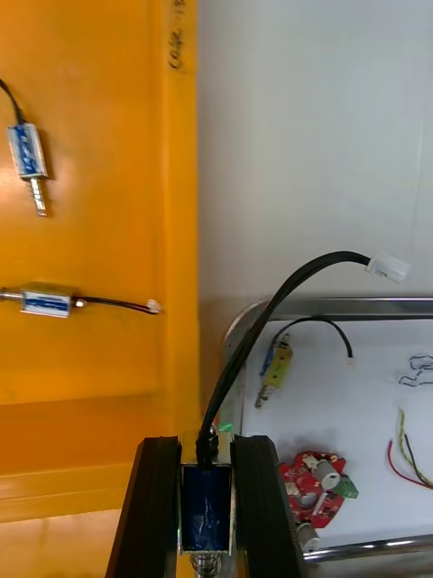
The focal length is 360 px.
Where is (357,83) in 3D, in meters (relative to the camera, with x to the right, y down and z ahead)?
(0.103, -0.135, 0.240)

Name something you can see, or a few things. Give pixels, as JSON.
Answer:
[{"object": "black cable", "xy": [262, 318]}]

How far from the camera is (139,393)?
25.8 cm

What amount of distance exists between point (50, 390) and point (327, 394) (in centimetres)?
21.0

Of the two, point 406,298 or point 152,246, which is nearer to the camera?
point 152,246

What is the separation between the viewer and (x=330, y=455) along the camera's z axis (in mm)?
286

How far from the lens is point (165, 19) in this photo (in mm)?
155

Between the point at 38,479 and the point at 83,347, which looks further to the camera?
the point at 83,347

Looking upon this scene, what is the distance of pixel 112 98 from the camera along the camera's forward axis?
0.714 ft

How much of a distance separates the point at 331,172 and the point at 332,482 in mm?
232

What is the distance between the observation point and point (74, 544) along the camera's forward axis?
0.895 ft

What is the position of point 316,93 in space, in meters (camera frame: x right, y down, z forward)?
(0.073, -0.126, 0.238)

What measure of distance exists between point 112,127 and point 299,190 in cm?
13.2

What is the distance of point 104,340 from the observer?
0.246m

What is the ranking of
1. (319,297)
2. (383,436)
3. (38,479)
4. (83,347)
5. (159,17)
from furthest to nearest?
(383,436), (319,297), (83,347), (38,479), (159,17)

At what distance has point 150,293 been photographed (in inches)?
9.62

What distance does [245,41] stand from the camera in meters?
0.225

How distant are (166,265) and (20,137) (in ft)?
0.380
